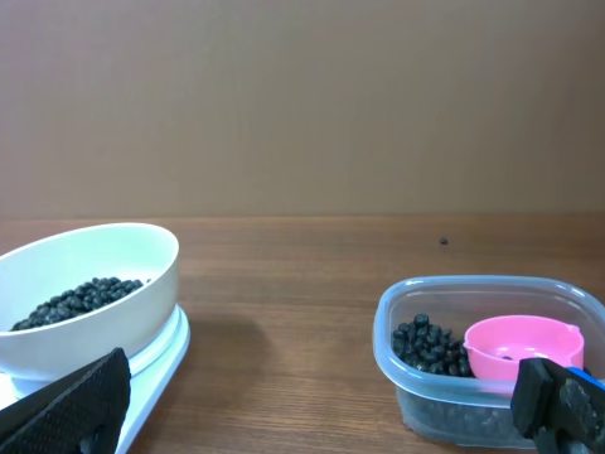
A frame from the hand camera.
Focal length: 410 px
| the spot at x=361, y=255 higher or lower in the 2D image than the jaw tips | higher |
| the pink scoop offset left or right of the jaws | 133 mm to the right |
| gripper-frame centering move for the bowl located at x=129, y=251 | 199 mm to the left / 119 mm down |
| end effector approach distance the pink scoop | 172 mm |
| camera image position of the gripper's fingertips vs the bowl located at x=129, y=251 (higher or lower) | lower |
